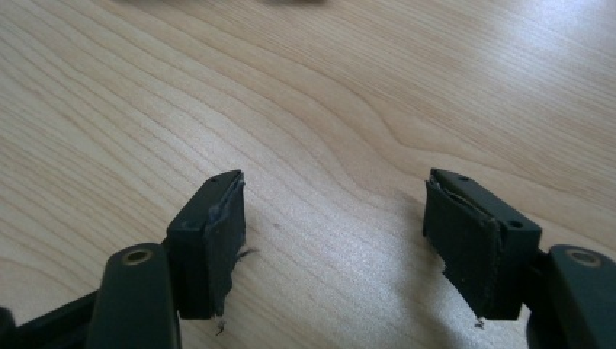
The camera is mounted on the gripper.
### How far from the camera would you say the spot at pixel x=467, y=220 is?
7.2 centimeters.

### Quick one: depth of the spot at pixel x=230, y=135?
12.6 centimeters.

### Which of the spot at pixel x=112, y=223 and the spot at pixel x=407, y=111 is the camera farther from?
The spot at pixel x=407, y=111.

### Where along the depth axis is the spot at pixel x=494, y=114, counting from the camera?
13.0 centimeters.

### Which lies at the greater depth: the spot at pixel x=54, y=221 or the spot at pixel x=176, y=34?
The spot at pixel x=176, y=34.

### Please compute the straight-line distance between the spot at pixel x=230, y=135 and the spot at pixel x=112, y=223.
5.2 centimeters.

